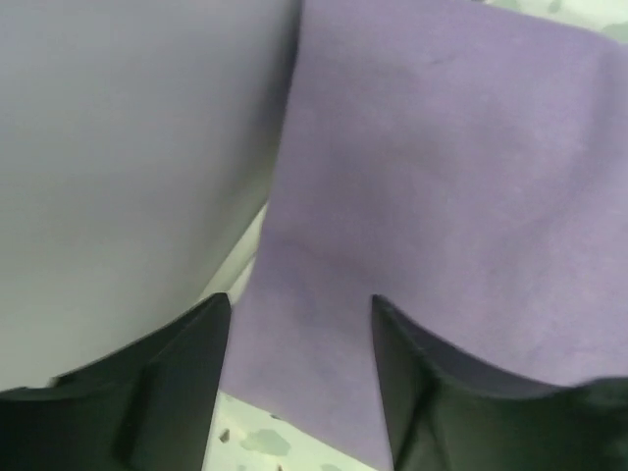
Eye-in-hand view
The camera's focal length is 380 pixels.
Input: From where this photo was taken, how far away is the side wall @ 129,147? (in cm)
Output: 10.5 centimeters, roughly.
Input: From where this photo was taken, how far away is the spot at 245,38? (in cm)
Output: 11.5 centimeters, roughly.
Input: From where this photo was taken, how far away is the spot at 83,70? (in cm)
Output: 8.0 centimeters, roughly.
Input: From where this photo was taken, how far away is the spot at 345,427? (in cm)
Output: 22.2 centimeters, roughly.
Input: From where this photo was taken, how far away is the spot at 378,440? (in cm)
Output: 21.7 centimeters, roughly.
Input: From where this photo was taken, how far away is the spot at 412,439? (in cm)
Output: 8.4 centimeters, roughly.
